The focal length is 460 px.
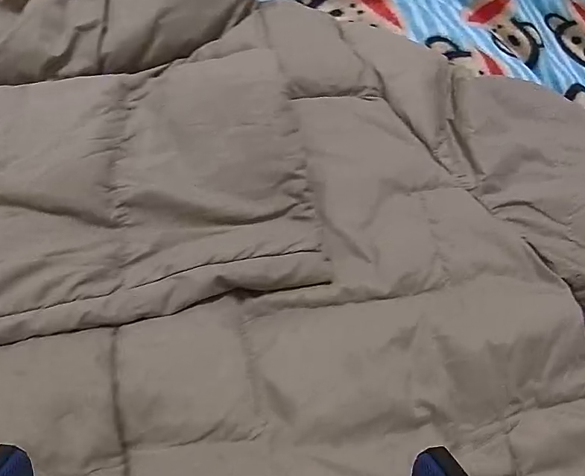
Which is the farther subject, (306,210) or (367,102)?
(367,102)

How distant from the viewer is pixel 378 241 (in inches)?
8.63

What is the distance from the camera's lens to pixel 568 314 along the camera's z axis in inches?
8.46

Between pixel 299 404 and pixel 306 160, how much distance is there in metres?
0.124

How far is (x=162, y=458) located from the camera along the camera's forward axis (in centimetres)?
15.2

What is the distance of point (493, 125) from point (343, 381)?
182 millimetres

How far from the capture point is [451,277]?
0.702 ft

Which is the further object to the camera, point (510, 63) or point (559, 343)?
point (510, 63)

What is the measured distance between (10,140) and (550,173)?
0.997 ft

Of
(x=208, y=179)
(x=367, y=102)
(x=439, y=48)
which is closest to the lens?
(x=208, y=179)

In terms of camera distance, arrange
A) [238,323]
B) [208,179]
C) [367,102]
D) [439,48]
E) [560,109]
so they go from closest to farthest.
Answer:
[238,323], [208,179], [367,102], [560,109], [439,48]

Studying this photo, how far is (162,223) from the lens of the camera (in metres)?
0.209

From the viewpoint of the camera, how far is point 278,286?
20.3 centimetres

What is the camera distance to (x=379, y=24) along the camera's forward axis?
1.063 feet

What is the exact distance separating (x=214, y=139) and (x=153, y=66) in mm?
81

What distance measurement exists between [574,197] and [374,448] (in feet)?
0.656

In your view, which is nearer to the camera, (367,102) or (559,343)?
(559,343)

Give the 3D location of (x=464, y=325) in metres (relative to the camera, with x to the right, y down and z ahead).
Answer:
(0.081, 0.037, 0.200)

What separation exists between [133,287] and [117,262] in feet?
0.047

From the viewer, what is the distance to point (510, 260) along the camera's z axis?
22.3cm

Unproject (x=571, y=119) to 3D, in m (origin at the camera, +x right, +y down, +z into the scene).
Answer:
(0.208, -0.095, 0.289)

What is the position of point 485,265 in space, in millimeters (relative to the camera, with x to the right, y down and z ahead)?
(99, 10, 220)

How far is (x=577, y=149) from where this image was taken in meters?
0.273
